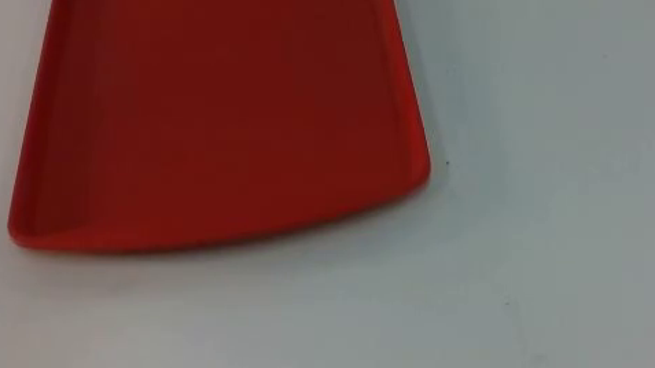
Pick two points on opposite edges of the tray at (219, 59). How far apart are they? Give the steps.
Real size: about 25.6 cm
Opposite edges: (33, 91), (399, 35)
Size in the image = sqrt((399 - 33)^2 + (91 - 35)^2) = 370 px
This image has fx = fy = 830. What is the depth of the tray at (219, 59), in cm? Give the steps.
Distance = focal length * real size / size in the image = 830 * 25.6 / 370 = 57.4 cm
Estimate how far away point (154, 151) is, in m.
0.550
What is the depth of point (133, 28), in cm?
63.6
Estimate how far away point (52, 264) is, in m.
0.498
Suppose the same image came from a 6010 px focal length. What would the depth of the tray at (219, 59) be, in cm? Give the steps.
Distance = focal length * real size / size in the image = 6010 * 25.6 / 370 = 415.8 cm
